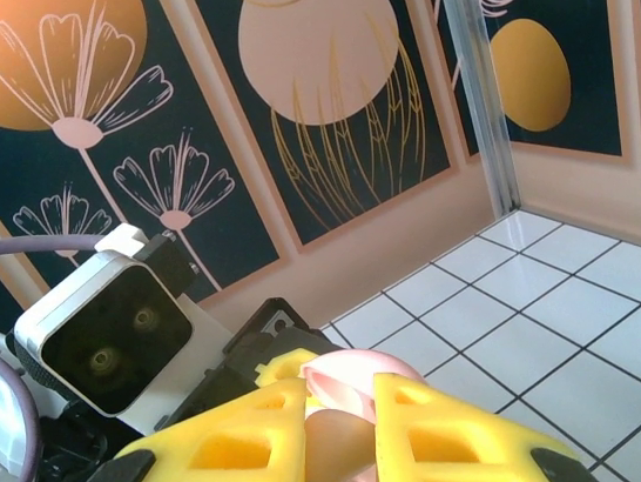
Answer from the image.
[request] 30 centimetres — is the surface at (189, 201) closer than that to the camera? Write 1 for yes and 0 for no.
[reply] 0
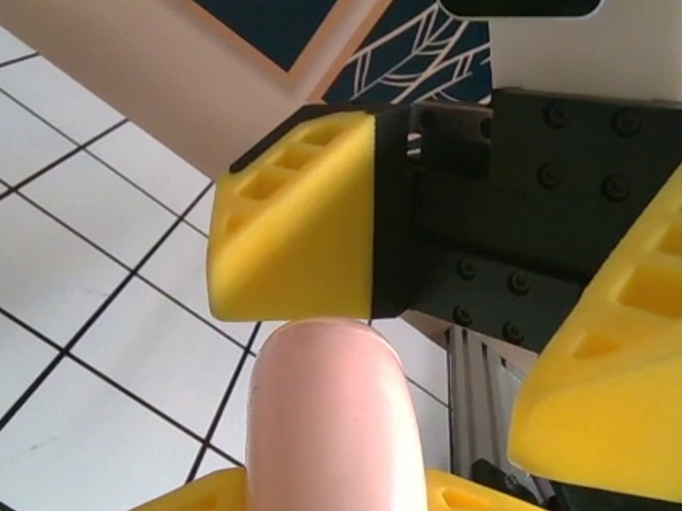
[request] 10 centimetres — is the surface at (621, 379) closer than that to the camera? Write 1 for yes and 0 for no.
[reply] 1
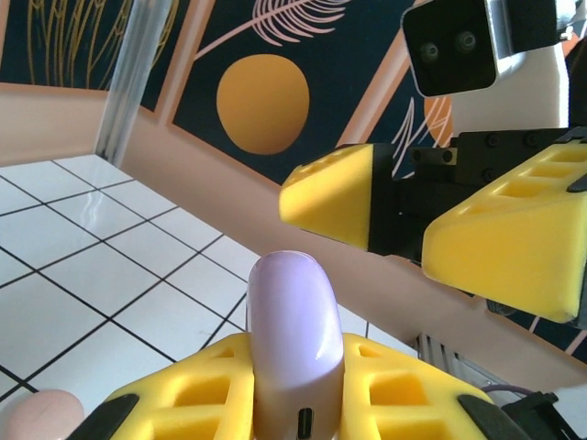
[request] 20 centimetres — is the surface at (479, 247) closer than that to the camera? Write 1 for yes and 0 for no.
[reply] 1
